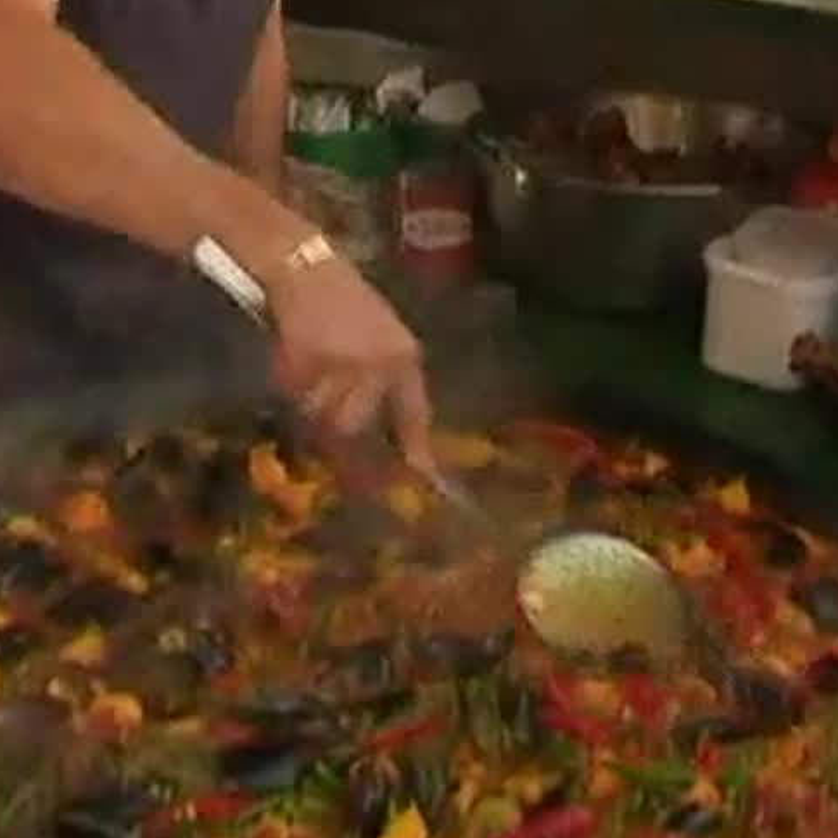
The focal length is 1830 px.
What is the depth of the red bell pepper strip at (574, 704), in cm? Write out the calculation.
Edges: (545, 716), (613, 716)
Physical size ≈ 4.5 cm
Size in the image = 613 - 545 = 68 px
Depth = focal length * physical size / size in the image = 1830 * 4.5 / 68 = 121.1 cm
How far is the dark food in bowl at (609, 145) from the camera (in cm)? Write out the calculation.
Edges: (517, 139), (729, 141)
Physical size ≈ 21.8 cm
Size in the image = sqrt((729 - 517)^2 + (141 - 139)^2) = 212 px
Depth = focal length * physical size / size in the image = 1830 * 21.8 / 212 = 188.2 cm
